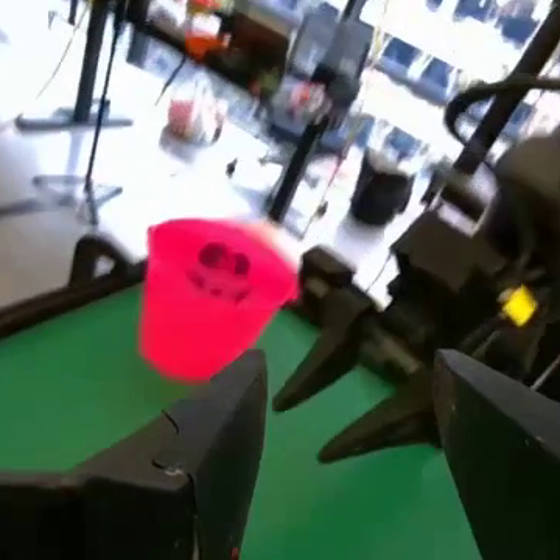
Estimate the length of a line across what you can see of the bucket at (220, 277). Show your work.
True size ~ 12.3 cm
Edges: (145, 296), (278, 308)
Apparent size = sqrt((278 - 145)**2 + (308 - 296)**2) = 134 px
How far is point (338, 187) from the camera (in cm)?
338.3
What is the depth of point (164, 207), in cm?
243.4
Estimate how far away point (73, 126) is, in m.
2.738
